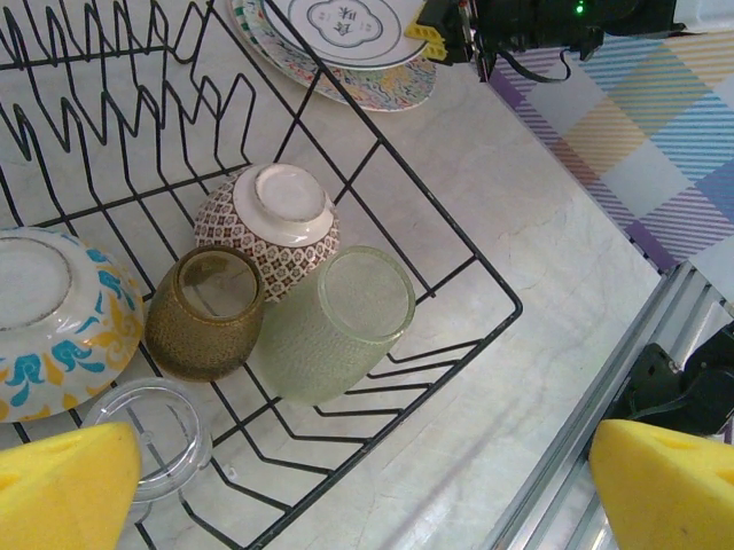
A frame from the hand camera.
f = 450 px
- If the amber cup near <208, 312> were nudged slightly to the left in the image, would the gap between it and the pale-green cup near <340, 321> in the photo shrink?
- no
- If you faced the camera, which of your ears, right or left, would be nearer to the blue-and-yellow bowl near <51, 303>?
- right
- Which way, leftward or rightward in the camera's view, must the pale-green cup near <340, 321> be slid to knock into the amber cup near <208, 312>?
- leftward
